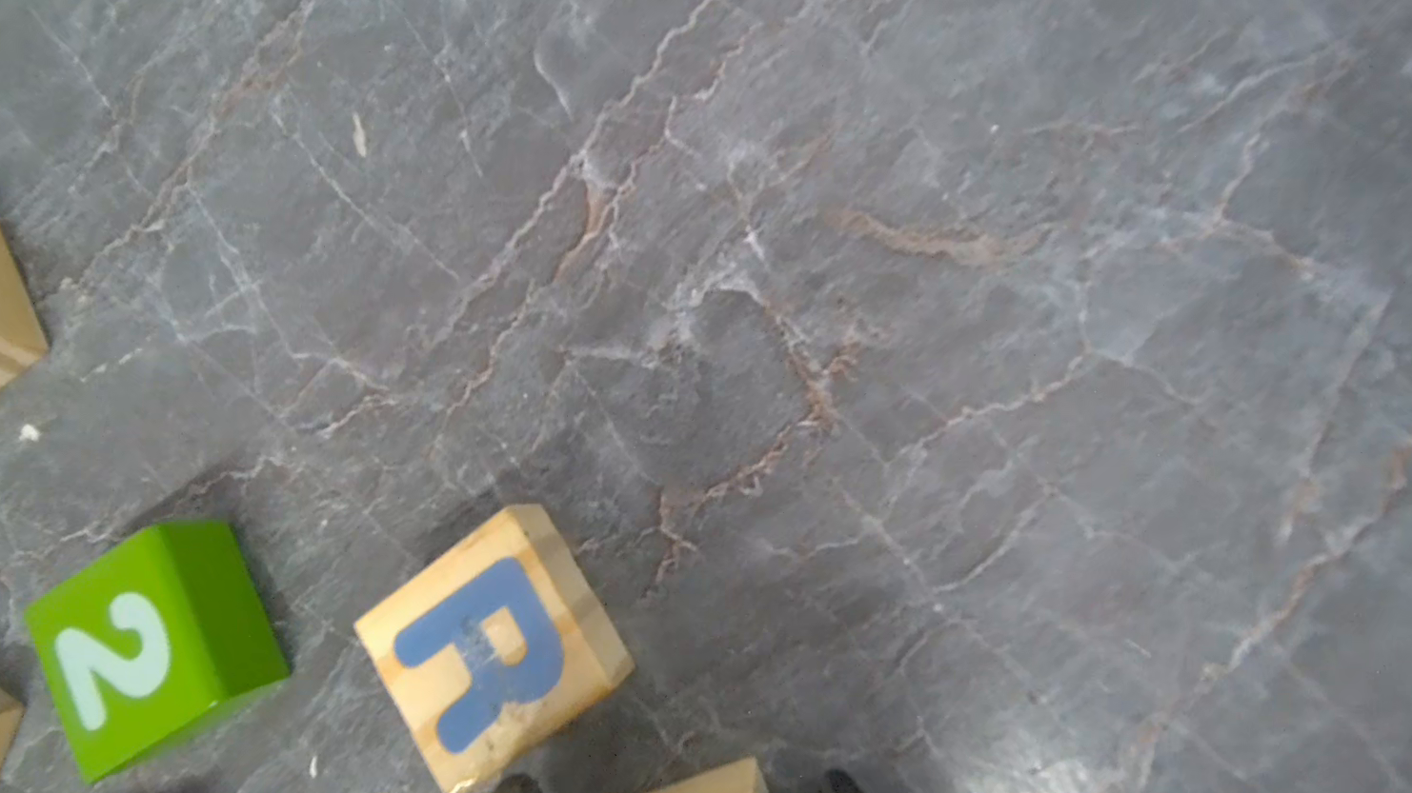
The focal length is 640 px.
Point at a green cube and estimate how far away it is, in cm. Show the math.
Location: (151, 632)
Opposite edges: (110, 551), (194, 733)
Size in the image = √((194 − 110)² + (733 − 551)²) = 200 px
Physical size ≈ 3.1 cm
Distance from the camera = focal length × physical size ÷ size in the image = 640 × 3.1 ÷ 200 = 9.9 cm
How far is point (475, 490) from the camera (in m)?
0.110
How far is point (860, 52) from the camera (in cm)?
10.4
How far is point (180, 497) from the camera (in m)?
0.120
